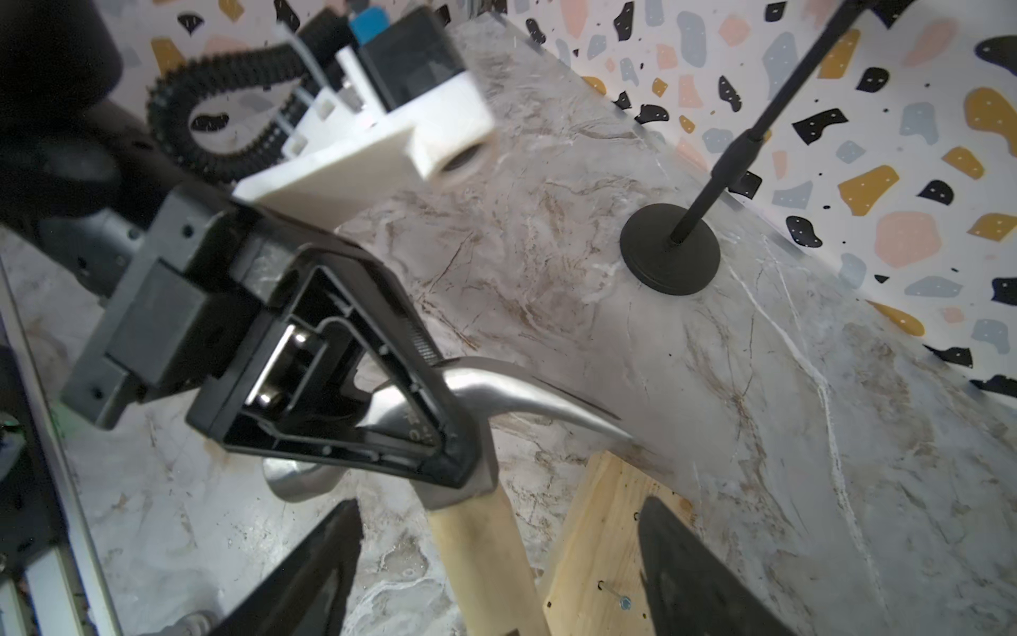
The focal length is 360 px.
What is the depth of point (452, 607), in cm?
28.1
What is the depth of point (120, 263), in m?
0.114
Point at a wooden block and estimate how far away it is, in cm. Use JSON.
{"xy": [595, 553], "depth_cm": 26.8}
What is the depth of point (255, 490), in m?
0.306
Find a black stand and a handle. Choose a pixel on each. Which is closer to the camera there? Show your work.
Black stand: at (669, 244), depth ≈ 41.4 cm
Handle: at (474, 528), depth ≈ 12.5 cm
Compare the depths: 12.5 < 41.4
Answer: handle
